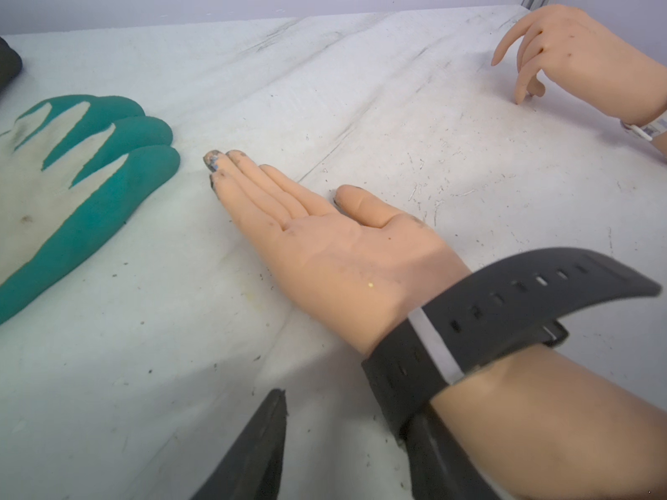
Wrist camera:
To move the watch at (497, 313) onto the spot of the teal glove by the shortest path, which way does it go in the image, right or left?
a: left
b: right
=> a
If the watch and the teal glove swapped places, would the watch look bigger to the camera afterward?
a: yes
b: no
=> b
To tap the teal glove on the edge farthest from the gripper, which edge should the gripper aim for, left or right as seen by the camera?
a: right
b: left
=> b
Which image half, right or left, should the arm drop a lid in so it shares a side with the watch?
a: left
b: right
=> b
